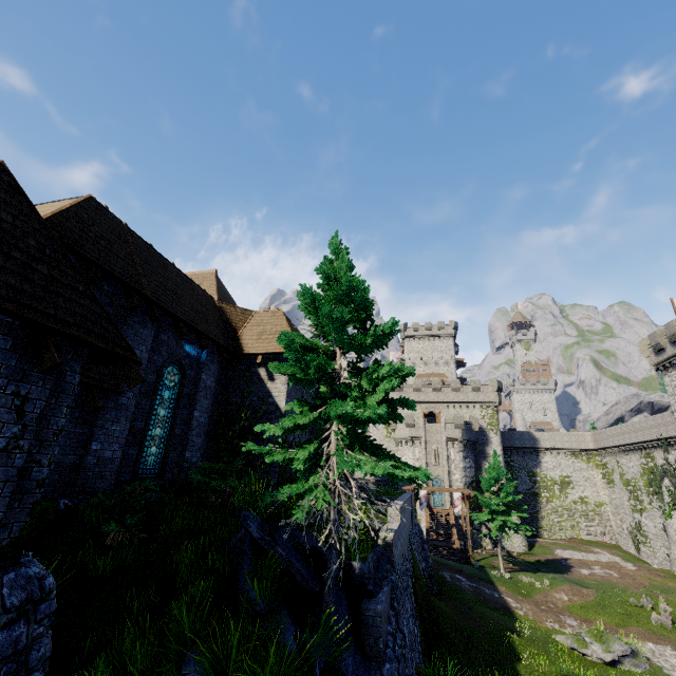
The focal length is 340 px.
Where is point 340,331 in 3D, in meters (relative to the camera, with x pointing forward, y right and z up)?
(8.72, 0.07, 0.18)

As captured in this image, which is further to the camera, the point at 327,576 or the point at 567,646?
the point at 567,646

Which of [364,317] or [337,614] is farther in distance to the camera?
[364,317]

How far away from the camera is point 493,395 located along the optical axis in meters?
52.6

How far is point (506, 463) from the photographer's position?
56344mm

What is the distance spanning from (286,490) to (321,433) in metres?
1.95

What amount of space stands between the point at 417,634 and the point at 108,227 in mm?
18985

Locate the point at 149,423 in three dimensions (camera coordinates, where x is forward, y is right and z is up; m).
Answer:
(10.92, -6.09, -2.75)

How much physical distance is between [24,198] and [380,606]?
449 inches

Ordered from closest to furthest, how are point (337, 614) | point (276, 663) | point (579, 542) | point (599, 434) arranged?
point (276, 663) → point (337, 614) → point (579, 542) → point (599, 434)

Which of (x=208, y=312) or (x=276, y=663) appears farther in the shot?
(x=208, y=312)

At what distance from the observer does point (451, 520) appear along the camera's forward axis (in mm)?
40969

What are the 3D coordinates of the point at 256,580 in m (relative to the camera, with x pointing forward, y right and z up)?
(6.62, -1.60, -4.75)

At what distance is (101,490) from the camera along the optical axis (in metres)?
9.16

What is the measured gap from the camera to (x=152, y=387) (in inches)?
444

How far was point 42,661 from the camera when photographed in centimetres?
462

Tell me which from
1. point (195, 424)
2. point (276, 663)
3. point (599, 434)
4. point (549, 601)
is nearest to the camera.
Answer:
point (276, 663)

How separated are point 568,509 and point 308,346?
6129 cm

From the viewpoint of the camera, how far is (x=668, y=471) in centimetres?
3747

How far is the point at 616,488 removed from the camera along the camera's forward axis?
48.7 m

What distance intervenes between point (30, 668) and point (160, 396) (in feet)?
25.6

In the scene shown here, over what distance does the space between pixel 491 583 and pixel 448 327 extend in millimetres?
47905

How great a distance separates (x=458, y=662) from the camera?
15180 millimetres
